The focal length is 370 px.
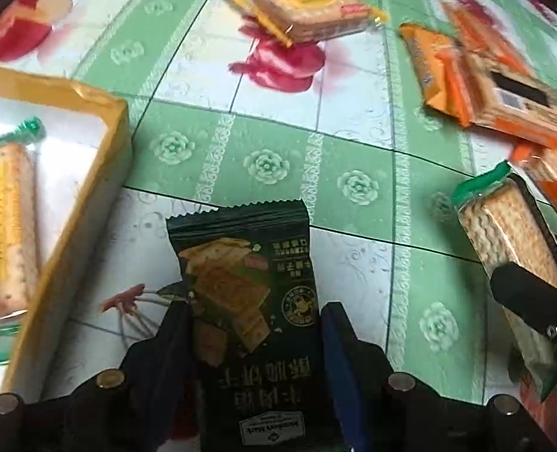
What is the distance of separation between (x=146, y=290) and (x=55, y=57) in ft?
0.562

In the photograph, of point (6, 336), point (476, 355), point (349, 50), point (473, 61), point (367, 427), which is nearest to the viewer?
point (367, 427)

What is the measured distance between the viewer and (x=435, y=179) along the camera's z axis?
0.637 ft

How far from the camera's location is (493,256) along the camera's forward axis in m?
0.136

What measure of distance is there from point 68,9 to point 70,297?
229 mm

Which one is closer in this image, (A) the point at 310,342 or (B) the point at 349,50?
(A) the point at 310,342

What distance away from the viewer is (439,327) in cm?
15.8

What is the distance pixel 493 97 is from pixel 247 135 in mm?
149

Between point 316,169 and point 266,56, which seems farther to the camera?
point 266,56

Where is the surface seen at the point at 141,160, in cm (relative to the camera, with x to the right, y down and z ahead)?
(-6.7, -3.2, 16.7)

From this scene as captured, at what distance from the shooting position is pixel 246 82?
20.0 cm

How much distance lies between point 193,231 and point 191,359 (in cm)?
4.4

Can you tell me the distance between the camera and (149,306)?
14.0 centimetres

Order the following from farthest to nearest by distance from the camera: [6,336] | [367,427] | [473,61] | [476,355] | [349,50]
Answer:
[349,50], [473,61], [476,355], [6,336], [367,427]

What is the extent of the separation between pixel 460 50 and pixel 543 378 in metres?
0.222

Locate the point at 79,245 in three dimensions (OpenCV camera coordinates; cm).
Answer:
(-7.3, 0.7, 11.9)

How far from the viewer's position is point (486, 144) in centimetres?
21.7

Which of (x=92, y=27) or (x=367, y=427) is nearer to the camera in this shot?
(x=367, y=427)

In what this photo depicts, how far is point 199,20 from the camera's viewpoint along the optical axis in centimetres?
22.0

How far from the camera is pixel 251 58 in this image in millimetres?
210

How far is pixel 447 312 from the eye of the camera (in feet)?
0.529

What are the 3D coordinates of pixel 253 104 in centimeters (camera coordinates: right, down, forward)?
(-1.3, -6.7, 19.3)

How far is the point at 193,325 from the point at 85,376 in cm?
5.7
